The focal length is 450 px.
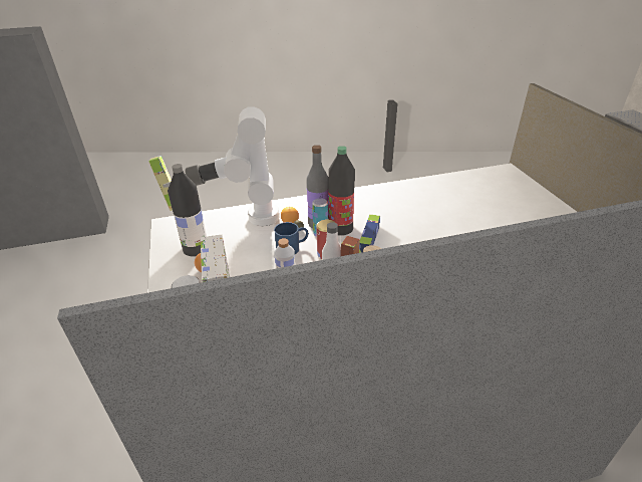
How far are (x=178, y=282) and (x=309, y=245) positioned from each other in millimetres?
446

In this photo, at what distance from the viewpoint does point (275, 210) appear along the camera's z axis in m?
1.648

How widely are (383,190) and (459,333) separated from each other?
0.932m

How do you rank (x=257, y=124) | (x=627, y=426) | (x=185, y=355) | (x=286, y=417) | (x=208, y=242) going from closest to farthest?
(x=185, y=355) → (x=286, y=417) → (x=208, y=242) → (x=257, y=124) → (x=627, y=426)

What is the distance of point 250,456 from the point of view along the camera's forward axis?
3.413 feet

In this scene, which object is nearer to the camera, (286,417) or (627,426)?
(286,417)

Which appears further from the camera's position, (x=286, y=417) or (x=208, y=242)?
(x=208, y=242)

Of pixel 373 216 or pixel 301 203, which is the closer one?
pixel 373 216

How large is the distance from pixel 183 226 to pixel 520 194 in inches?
50.55

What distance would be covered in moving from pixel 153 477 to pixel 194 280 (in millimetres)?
537

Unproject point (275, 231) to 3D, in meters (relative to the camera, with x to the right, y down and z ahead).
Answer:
(-0.150, -0.031, 1.477)

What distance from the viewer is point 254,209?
1.634 metres

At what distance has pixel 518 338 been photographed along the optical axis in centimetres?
105.9

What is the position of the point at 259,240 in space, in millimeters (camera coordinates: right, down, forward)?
(-214, -2, 1559)

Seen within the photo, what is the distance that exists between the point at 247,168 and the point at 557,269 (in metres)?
0.966

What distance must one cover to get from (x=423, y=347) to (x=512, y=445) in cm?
70.0

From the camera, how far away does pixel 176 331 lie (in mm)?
758

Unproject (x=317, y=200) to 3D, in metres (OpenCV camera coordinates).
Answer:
(-0.012, -0.137, 1.510)

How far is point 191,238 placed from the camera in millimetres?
1449

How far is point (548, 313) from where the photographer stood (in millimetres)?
1031

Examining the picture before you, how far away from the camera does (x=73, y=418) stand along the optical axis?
6.752 feet

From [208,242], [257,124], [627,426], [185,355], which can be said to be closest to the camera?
[185,355]

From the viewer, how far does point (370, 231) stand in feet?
4.950
